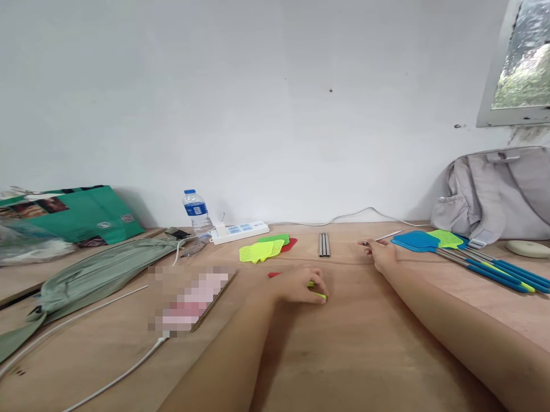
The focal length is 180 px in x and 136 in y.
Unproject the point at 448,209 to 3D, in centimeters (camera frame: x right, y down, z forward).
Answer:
(54.6, 1.5, 49.1)

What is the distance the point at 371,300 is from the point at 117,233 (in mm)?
911

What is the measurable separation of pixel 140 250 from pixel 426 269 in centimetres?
76.1

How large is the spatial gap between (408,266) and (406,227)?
0.288 meters

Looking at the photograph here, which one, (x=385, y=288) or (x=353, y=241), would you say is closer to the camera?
(x=385, y=288)

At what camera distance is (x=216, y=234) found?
0.665 metres

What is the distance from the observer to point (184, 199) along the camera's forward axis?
0.679 metres

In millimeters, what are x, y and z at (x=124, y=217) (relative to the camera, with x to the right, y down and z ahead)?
(-567, 61, 818)

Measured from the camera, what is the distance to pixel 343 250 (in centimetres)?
49.5

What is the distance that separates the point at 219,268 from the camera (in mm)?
509

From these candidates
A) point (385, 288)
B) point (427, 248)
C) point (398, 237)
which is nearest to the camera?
point (385, 288)

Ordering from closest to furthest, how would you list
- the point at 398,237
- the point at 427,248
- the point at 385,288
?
the point at 385,288 < the point at 427,248 < the point at 398,237

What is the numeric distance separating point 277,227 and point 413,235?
486 millimetres

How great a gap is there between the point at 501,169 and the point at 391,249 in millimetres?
535

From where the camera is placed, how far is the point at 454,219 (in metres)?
0.478

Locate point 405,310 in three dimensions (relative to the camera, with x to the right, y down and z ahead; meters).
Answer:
(0.225, 0.238, 0.278)

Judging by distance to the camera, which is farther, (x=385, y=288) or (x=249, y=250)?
(x=249, y=250)

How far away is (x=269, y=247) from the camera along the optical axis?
557 mm

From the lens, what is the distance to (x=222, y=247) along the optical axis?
0.632 meters

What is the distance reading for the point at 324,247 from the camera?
524mm

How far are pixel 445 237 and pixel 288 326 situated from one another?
0.528m

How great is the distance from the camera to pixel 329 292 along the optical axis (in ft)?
1.129
